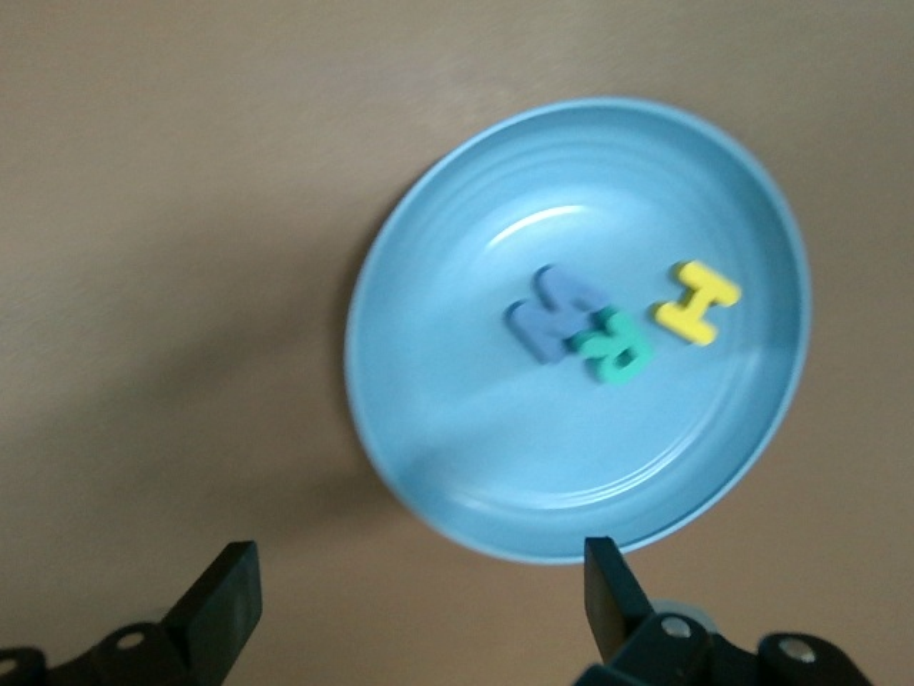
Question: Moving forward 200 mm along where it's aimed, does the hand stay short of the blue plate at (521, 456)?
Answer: no

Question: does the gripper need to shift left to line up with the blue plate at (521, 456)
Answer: no

